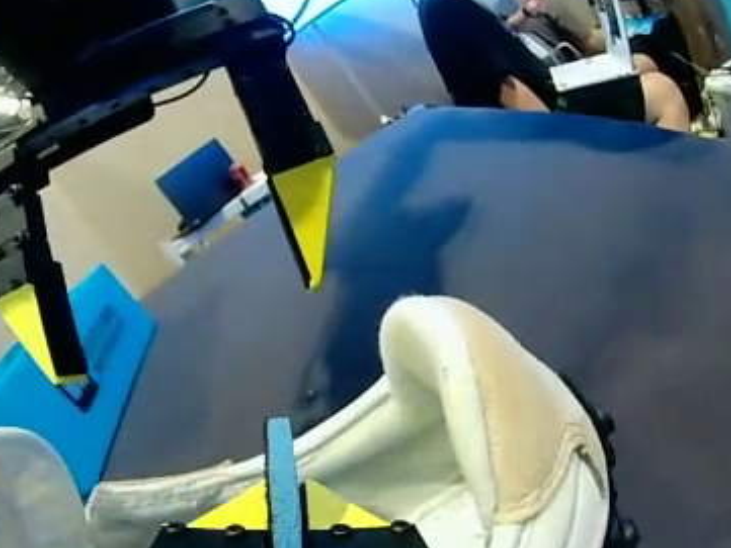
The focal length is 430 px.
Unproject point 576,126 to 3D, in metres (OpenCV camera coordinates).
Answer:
(0.241, -0.168, 0.421)

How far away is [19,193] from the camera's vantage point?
11.8cm

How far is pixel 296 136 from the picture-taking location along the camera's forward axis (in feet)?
0.418

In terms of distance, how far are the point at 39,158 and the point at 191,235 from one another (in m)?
1.577

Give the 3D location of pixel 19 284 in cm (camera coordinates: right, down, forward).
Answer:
(-11.2, 0.0, 10.7)

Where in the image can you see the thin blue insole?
[284,472]

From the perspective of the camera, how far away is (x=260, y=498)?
0.093 metres

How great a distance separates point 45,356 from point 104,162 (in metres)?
2.507

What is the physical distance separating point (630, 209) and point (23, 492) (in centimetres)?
35.5

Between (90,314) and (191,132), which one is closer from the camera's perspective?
(90,314)

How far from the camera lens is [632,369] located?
0.567 ft

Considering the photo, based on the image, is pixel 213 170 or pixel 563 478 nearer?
pixel 563 478

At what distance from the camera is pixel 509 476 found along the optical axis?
0.066 meters

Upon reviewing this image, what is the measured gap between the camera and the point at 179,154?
7.007ft

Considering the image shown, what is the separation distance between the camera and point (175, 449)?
308 millimetres

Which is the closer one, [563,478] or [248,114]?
[563,478]

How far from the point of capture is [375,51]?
5.887 feet

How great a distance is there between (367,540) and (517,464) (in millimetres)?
34
